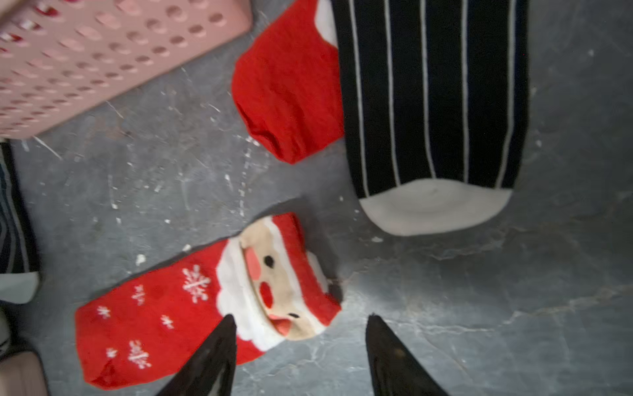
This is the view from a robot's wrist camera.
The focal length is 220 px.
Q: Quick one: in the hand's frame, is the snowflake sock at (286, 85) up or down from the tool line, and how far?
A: Up by 0.085 m.
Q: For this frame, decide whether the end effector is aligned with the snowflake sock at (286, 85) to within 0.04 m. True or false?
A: False.
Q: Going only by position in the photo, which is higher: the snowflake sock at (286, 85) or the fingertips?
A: The snowflake sock at (286, 85).
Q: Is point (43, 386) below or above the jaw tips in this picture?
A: Below.
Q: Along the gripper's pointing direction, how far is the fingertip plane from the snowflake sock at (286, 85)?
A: 0.090 m.
